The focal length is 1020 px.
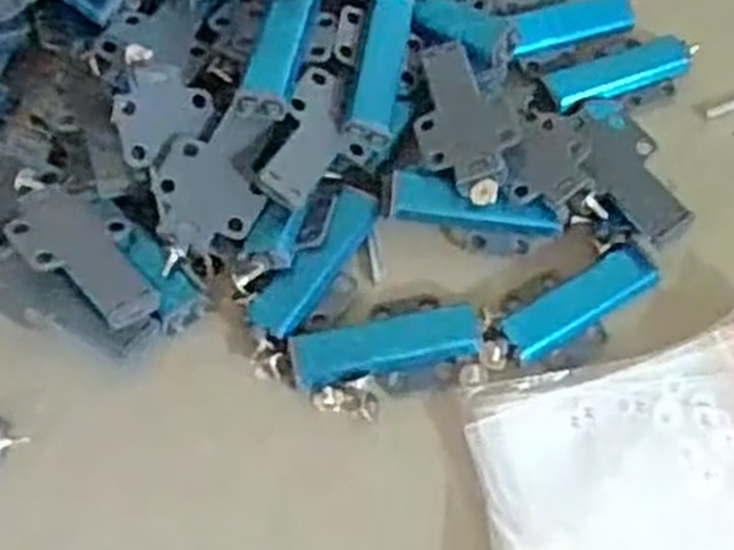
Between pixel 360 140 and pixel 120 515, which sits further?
pixel 360 140

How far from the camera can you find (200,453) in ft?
1.34

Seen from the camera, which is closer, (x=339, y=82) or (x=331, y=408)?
(x=331, y=408)

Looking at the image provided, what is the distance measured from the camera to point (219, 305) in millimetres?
431

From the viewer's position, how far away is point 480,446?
1.275 ft

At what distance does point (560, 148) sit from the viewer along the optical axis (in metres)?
0.44

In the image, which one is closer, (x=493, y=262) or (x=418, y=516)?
(x=418, y=516)

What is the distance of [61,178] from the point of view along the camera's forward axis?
1.509 feet

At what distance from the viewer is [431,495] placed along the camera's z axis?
390 millimetres

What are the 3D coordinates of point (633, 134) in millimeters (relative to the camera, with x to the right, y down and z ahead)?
(118, -62, 442)

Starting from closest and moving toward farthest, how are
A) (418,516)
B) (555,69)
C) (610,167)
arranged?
(418,516)
(610,167)
(555,69)

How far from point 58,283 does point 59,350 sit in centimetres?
2.7

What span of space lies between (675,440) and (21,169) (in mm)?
299

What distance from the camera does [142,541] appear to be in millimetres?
395

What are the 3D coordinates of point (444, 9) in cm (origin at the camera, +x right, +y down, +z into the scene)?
(3.8, -12.7, 48.4)

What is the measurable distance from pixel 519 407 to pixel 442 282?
0.07 m

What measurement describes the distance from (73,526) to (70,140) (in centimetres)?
17.0

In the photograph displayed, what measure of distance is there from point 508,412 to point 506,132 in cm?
12.1

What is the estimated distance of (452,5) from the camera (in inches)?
19.04

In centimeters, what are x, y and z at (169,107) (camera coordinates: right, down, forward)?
(-8.3, -7.1, 44.2)

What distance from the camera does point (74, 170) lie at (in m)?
0.46

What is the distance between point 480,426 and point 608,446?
50mm

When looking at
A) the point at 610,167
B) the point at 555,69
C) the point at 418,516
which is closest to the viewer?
the point at 418,516
